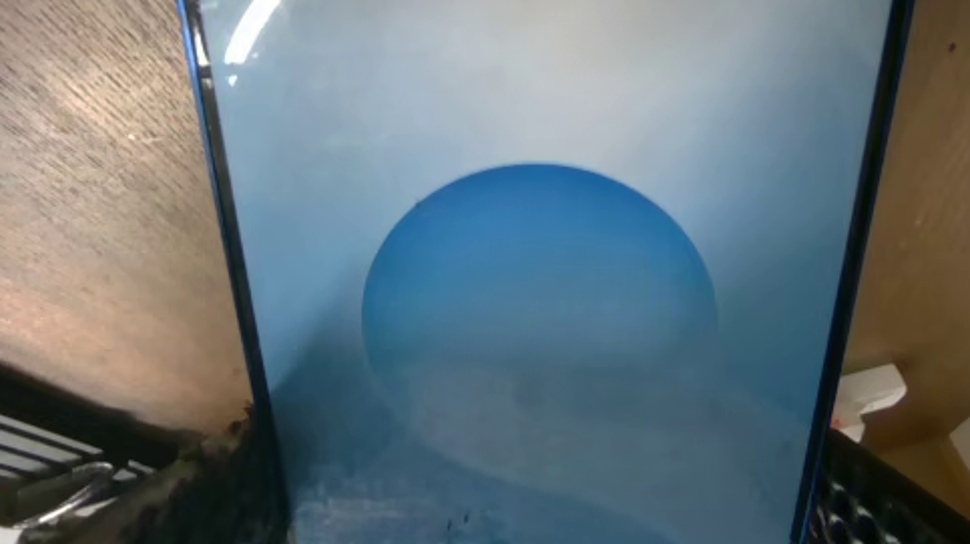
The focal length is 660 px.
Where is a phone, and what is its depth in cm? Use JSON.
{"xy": [543, 85], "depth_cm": 7.2}
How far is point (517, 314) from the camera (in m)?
0.08
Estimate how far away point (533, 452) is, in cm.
8.8
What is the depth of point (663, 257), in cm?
7.9
